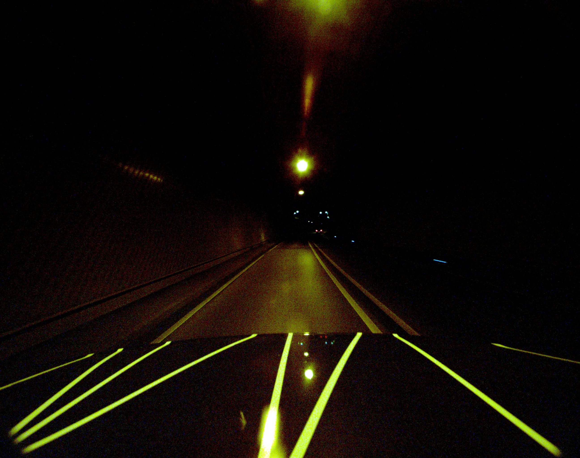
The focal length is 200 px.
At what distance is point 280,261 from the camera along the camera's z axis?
10500mm

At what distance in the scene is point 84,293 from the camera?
10.7ft

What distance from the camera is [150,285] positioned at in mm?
4703

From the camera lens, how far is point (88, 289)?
3.32 metres

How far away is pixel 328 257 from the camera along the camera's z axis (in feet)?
35.0

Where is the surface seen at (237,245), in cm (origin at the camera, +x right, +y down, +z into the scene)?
(-304, 82, 1159)

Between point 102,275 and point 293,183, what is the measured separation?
37.1 feet

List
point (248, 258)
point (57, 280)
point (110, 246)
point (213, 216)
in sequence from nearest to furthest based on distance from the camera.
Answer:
1. point (57, 280)
2. point (110, 246)
3. point (213, 216)
4. point (248, 258)

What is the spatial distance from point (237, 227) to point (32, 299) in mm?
9164

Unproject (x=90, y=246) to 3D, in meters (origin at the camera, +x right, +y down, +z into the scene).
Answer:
(-3.36, 0.25, 3.40)

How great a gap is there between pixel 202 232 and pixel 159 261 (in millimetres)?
2460

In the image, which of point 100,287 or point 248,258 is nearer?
point 100,287

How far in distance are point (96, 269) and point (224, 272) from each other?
452 cm

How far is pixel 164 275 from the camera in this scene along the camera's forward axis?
5.21 m

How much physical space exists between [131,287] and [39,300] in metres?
1.50

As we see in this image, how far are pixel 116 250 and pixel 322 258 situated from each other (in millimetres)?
8307

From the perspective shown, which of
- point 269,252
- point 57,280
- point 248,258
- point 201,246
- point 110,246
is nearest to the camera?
point 57,280

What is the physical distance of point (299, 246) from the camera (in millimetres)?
17534

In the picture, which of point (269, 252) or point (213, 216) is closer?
point (213, 216)

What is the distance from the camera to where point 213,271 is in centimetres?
800

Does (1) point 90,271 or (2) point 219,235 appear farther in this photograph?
(2) point 219,235

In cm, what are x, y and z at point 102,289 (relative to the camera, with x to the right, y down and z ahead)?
(-330, 102, 357)

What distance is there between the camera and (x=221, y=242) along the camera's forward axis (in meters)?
9.23
